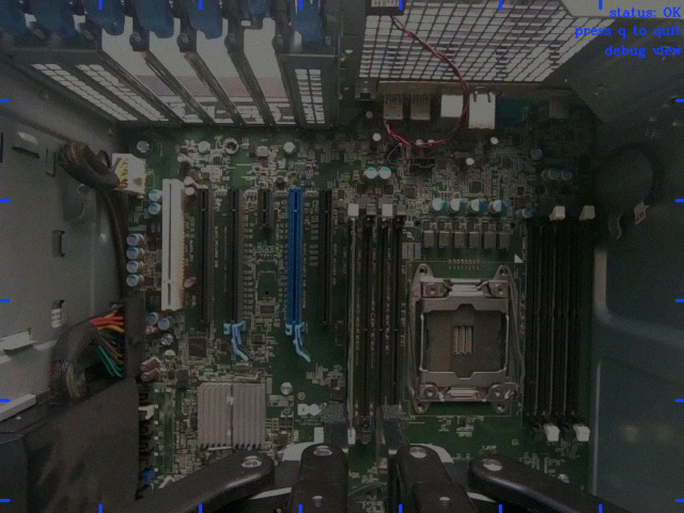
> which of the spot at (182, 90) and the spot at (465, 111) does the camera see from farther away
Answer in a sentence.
The spot at (465, 111) is the more distant one.
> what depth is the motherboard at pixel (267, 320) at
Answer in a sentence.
That's 290 millimeters.
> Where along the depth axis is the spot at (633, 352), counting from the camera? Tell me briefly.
About 254 millimeters.
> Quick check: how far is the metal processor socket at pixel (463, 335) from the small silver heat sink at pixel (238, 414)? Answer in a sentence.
My estimate is 162 millimeters.
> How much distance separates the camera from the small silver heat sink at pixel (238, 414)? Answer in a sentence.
The depth is 283 millimeters.
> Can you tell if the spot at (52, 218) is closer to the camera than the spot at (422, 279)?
Yes
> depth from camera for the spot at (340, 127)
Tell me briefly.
Maybe 289 millimeters.
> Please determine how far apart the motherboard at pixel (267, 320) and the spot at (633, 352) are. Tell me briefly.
~232 millimeters
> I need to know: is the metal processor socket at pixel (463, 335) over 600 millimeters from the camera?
No
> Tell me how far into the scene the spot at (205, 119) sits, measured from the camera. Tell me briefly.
Maybe 274 millimeters.
